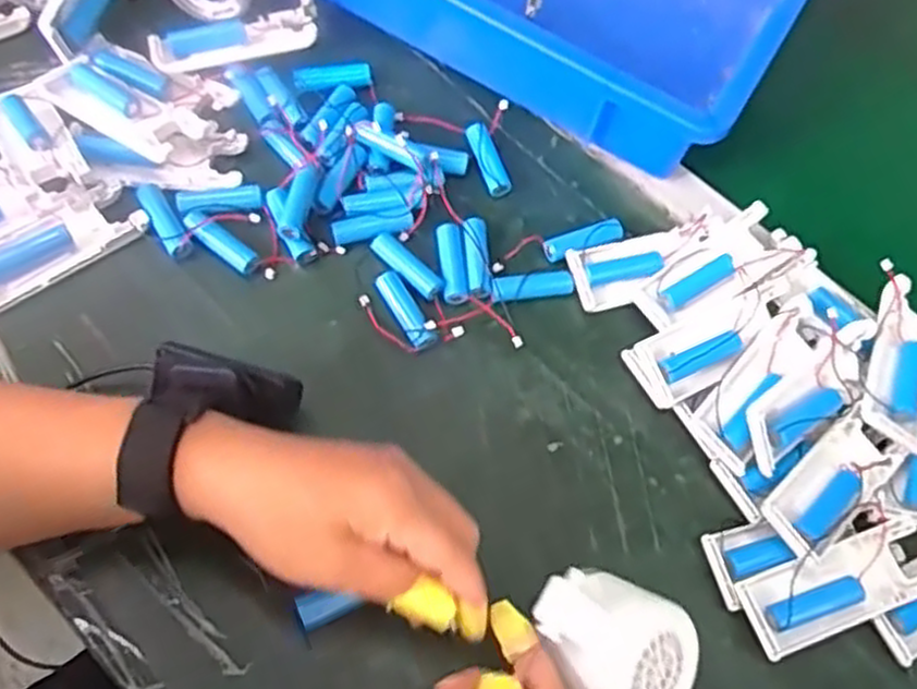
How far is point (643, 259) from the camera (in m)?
0.481
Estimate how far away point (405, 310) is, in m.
0.458
